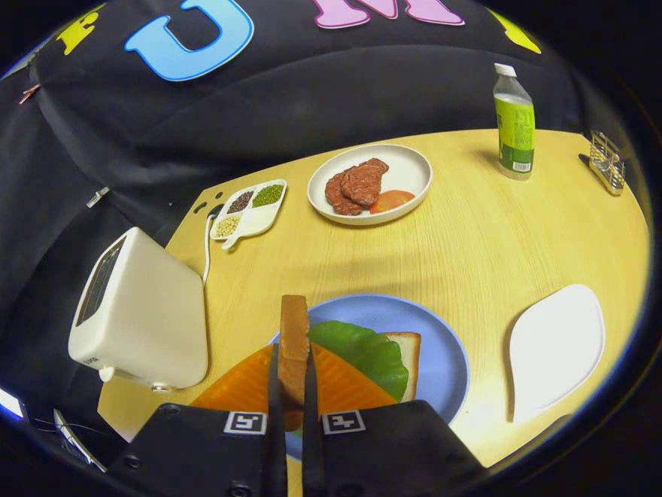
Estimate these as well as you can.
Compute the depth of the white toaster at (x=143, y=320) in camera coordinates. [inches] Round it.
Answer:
around 7 in
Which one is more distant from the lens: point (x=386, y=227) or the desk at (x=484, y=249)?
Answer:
point (x=386, y=227)
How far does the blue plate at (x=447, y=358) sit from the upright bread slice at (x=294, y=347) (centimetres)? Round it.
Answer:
around 14 cm
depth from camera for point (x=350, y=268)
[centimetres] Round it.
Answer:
around 28 cm
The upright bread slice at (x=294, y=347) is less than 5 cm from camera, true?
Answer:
no
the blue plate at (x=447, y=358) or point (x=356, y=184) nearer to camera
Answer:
the blue plate at (x=447, y=358)
